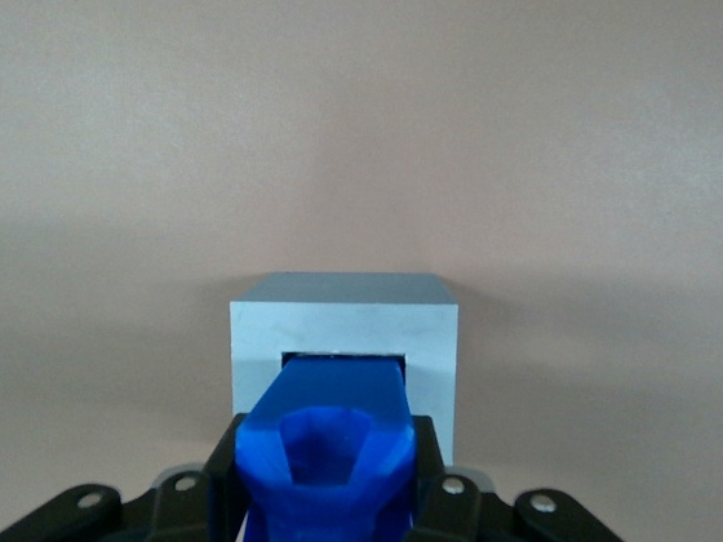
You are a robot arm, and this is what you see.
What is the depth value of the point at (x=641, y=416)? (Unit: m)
I'd estimate 0.280 meters.
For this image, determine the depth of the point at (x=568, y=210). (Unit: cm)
Depth: 26.5 centimeters.
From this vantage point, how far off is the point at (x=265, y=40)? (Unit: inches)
10.1 inches, roughly.
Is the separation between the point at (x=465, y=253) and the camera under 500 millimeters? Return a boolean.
true
